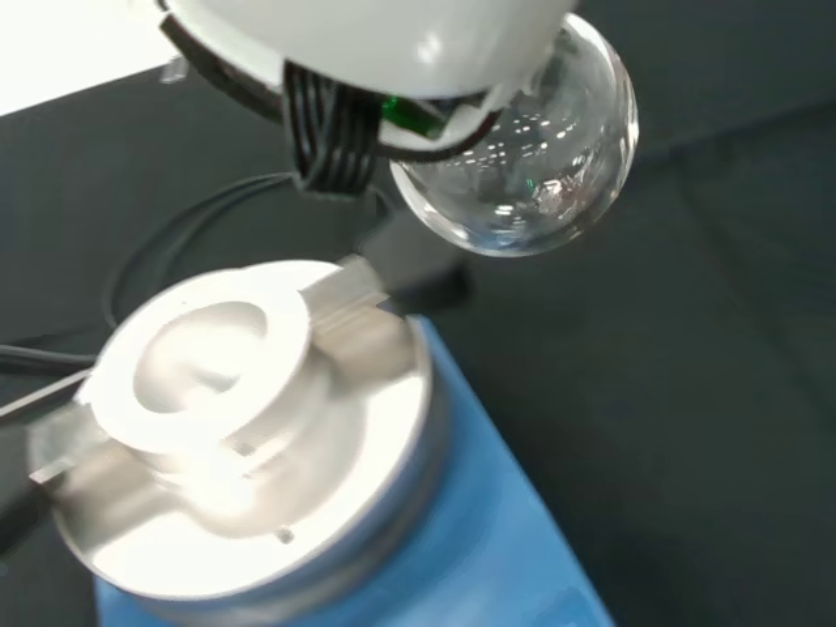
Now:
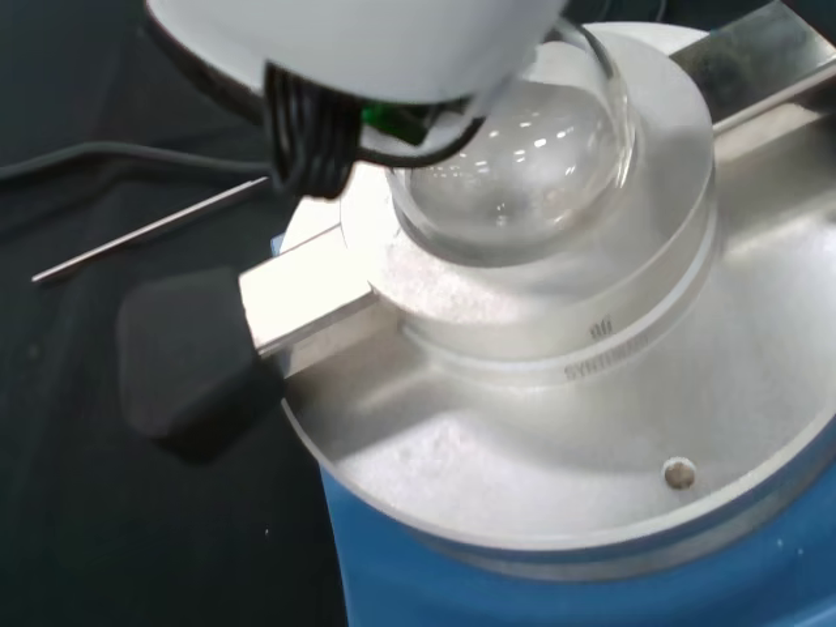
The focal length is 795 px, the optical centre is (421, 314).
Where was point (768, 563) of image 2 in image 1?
[369, 598]
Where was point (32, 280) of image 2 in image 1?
out of view
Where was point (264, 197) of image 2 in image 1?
hidden
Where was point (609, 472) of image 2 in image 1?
[253, 538]
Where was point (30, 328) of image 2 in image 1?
out of view
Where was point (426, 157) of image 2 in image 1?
moved
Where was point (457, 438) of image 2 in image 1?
[167, 528]
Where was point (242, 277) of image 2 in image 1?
[30, 431]
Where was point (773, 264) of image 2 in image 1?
[363, 407]
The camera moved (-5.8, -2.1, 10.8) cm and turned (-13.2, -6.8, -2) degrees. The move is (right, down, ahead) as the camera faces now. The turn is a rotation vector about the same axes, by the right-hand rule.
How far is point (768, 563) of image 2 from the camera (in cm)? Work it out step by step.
Same point in image 1: (369, 598)
Lens distortion: small
Corrected for the turn = (369, 598) rotated by (13.2, 6.8, 2) degrees = (458, 403)
Shift in x = 458 - 768 = -310 px
Pixels from centre = 458 - 421 = 37 px
Depth = (focal length × move right - pixels from centre × move ahead) / shift = (795 × (-5.8) - 37 × 10.8) / (-310) = (-4611 - 399.6) / (-310) = -5010.6 / (-310) = 16.2 cm
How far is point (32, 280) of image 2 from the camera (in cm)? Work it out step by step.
Same point in image 1: out of view, so can't triangulate
Estimated depth ≈ 38.7 cm
